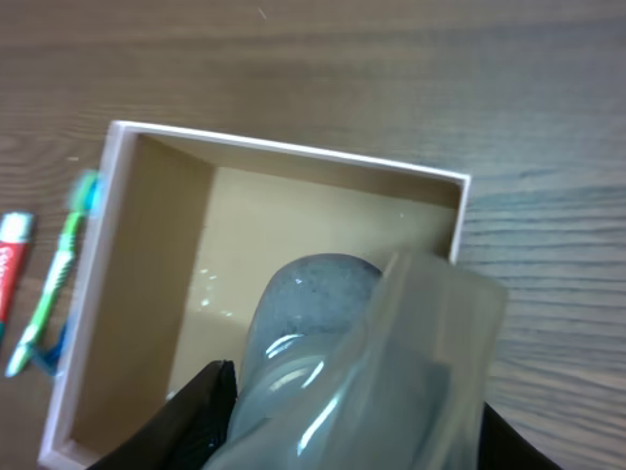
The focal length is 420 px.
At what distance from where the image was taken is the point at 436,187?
0.215 metres

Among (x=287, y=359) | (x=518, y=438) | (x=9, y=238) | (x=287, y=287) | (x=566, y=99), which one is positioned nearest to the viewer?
(x=518, y=438)

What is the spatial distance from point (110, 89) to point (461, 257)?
0.326 meters

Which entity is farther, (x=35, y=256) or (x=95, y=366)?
(x=35, y=256)

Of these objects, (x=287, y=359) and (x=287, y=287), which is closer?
(x=287, y=359)

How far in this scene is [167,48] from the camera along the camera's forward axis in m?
0.360

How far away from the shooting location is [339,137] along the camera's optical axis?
12.08 inches

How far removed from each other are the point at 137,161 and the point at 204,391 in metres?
0.199

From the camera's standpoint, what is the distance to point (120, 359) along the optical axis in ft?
0.883

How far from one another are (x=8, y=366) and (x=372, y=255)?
34.0 cm

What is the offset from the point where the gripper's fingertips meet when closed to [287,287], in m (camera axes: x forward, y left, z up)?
(0.020, 0.009, 0.020)

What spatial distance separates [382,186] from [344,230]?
0.180 ft

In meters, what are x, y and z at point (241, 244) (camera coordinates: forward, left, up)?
(0.323, 0.053, -0.007)

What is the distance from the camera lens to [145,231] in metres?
0.267

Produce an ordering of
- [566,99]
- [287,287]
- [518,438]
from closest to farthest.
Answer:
1. [518,438]
2. [287,287]
3. [566,99]

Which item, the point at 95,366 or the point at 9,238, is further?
the point at 9,238

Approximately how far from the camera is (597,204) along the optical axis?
9.97 inches

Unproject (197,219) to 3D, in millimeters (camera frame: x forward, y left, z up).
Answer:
(321, 86, 11)

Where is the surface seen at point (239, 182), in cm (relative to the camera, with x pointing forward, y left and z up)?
(32.8, 5.6, 4.1)

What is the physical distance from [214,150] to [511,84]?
0.198m

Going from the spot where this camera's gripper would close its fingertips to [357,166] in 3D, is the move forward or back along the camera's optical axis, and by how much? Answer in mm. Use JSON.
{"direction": "forward", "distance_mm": 115}

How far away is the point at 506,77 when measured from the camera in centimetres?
27.6

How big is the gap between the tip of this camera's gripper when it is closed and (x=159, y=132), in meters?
0.193

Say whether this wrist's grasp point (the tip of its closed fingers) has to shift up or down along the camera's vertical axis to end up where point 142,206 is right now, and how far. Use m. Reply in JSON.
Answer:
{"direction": "up", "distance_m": 0.052}

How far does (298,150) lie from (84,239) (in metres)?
0.251

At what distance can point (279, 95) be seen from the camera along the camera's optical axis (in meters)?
0.324

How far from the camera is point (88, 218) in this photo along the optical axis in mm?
368
